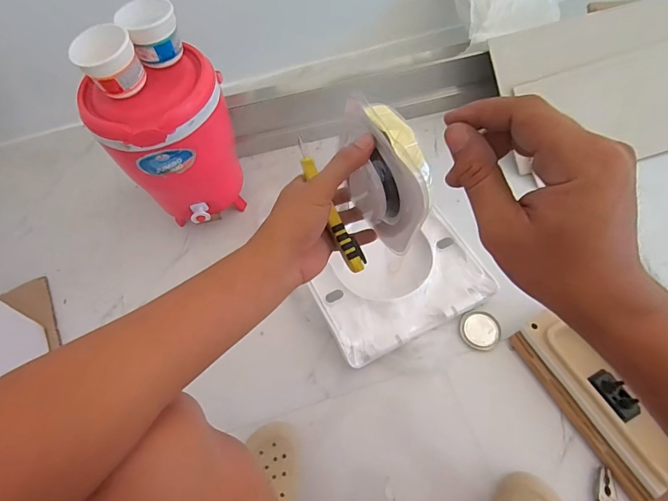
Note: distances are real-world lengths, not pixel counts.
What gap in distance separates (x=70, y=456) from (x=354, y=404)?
3.429 ft

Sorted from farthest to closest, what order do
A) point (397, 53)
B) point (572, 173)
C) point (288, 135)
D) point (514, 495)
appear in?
point (397, 53) > point (288, 135) > point (514, 495) > point (572, 173)

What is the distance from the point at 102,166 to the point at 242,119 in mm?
398

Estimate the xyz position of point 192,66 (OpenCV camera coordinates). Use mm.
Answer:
(-241, -313, 672)

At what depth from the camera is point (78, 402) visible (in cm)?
22.9

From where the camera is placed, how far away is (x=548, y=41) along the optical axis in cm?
93.3

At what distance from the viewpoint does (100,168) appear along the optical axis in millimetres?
1022

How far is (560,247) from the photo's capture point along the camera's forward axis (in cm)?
20.7

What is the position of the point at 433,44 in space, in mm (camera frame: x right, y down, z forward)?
(295, -615, 1194)

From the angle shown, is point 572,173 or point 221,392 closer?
point 572,173

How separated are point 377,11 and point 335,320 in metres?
0.922

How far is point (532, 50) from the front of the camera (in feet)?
3.074

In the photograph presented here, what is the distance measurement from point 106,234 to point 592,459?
3.547 feet

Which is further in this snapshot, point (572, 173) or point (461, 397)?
point (461, 397)

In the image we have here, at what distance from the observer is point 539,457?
0.673 metres

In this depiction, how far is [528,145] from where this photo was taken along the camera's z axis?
0.209 meters

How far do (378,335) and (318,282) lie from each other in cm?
15.9

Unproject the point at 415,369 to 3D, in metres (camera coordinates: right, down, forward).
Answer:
(0.152, 0.223, 0.747)

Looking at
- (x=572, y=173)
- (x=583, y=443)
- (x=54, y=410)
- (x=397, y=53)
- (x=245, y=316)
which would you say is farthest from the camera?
(x=397, y=53)

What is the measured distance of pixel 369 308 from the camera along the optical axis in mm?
777

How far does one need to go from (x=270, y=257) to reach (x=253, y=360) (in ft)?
1.734

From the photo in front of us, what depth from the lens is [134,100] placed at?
64.1 centimetres
